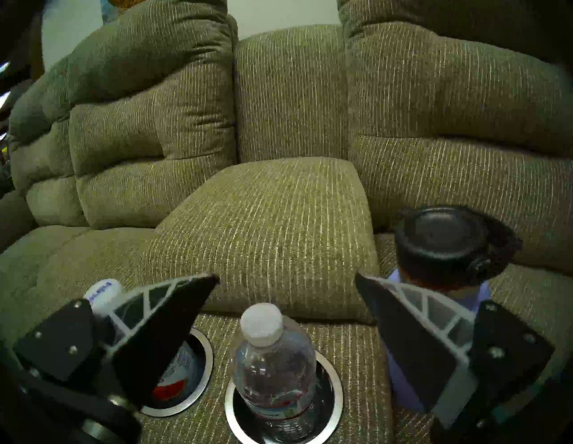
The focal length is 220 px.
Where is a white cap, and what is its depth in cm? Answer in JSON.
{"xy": [261, 319], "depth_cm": 13.0}
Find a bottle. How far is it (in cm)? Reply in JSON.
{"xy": [273, 358], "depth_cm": 12.7}
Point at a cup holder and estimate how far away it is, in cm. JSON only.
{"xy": [241, 421], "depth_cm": 16.3}
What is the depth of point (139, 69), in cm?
47.2
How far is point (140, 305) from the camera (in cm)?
7.1
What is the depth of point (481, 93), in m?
0.292
